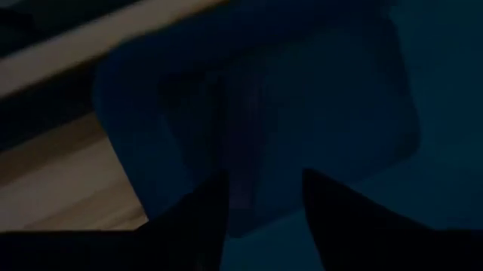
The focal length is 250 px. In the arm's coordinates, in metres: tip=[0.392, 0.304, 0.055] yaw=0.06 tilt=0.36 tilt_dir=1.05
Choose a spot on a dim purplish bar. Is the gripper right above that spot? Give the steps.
Dim purplish bar: pixel (243, 162)
Where the gripper would land: (244, 164)
Offset right in the picture ~ -0.001 m
Offset up in the picture ~ 0.001 m
Picture right, in the arm's axes = (cos(yaw), sin(yaw)) = (cos(0.06), sin(0.06)) = (0.998, 0.060)
Picture up, in the arm's axes = (-sin(yaw), cos(yaw)) = (-0.060, 0.998)
Move = offset right * picture right + offset up * picture up = -0.001 * (0.998, 0.060) + 0.001 * (-0.060, 0.998) = (-0.001, 0.001) m
Target = tip + move = (0.392, 0.304) + (-0.001, 0.001) = (0.391, 0.305) m
Distance to move = sqrt((-0.001)**2 + 0.001**2) = 0.001 m
Lined up (within 0.02 m)? 0.001 < 0.02, so yes
